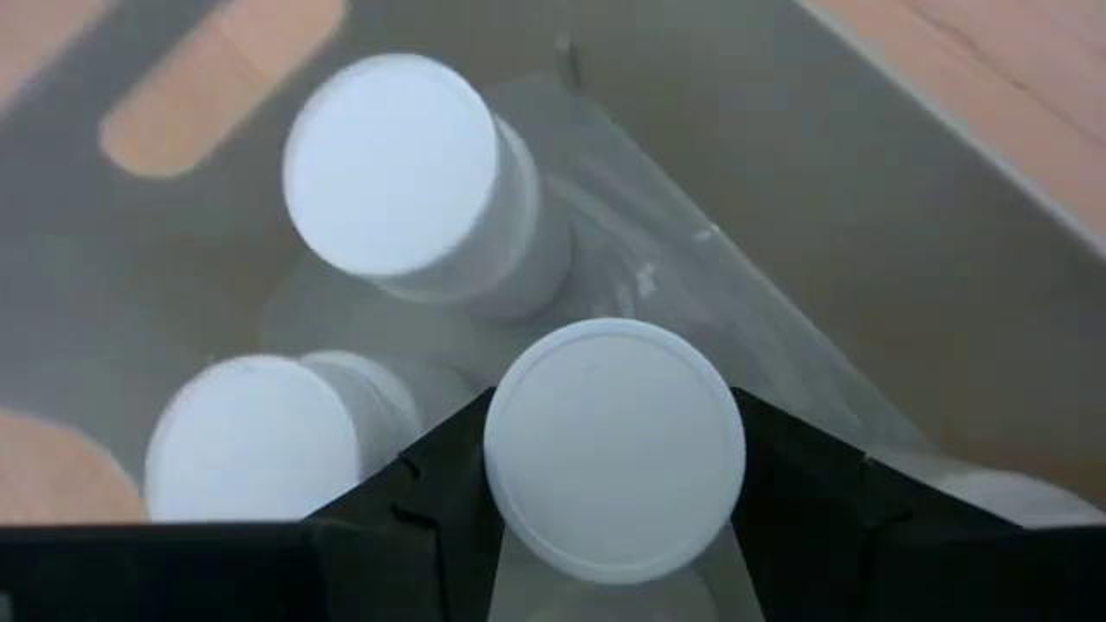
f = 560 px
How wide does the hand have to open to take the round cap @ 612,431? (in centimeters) about 3.6 centimeters
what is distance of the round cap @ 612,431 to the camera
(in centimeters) about 7.8 centimeters
